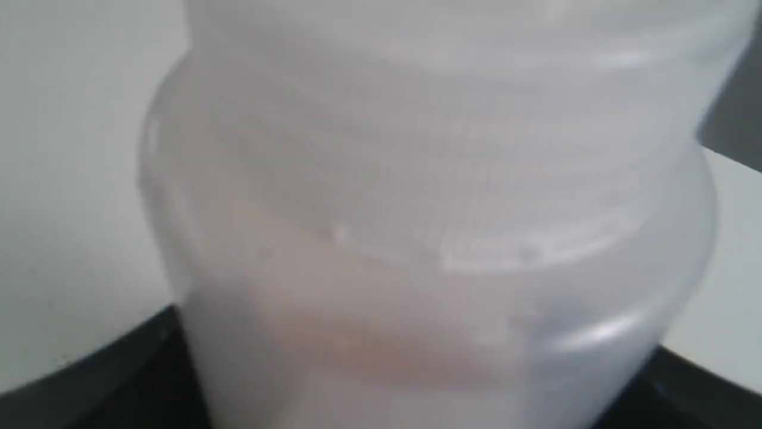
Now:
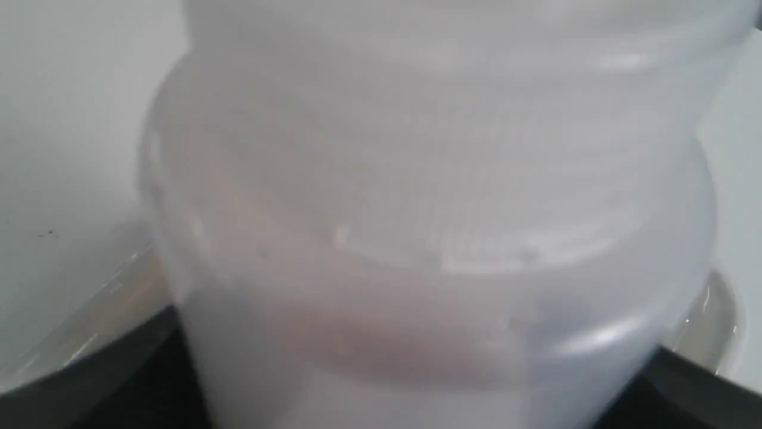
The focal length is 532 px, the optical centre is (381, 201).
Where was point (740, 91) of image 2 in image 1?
[692, 210]
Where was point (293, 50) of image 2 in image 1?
[285, 185]
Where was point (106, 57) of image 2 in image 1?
[120, 199]
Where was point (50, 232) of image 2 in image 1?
[60, 364]
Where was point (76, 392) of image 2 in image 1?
on the gripper
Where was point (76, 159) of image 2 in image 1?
[87, 294]
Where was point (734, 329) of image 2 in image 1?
out of view
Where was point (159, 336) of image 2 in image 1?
on the gripper
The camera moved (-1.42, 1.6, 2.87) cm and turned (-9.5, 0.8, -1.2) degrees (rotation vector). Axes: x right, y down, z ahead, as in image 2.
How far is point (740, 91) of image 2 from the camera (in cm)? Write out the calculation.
Match in image 1: (692, 210)
Lens distortion: small
With the camera's turn undone = (692, 210) rotated by (9.5, -0.8, 1.2) degrees = (686, 128)
Shift in x = 686 - 740 = -54 px
Pixels from centre = 686 - 381 = 305 px
Depth = (focal length × move right - pixels from centre × move ahead) / shift = (532 × (-1.42) - 305 × 2.87) / (-54) = (-755.44 - 875.35) / (-54) = -1630.79 / (-54) = 30.2 cm
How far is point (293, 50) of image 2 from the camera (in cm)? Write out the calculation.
Match in image 1: (285, 185)
Lens distortion: small
With the camera's turn undone = (285, 185) rotated by (9.5, -0.8, 1.2) degrees = (277, 93)
Shift in y = 93 - 50 = 43 px
Pixels from centre = 93 - 201 = -108 px
Depth = (focal length × move down - pixels from centre × move ahead) / shift = (532 × 1.6 - (-108) × 2.87) / 43 = (851.2 - (-309.96)) / 43 = 1161.16 / 43 = 27.0 cm
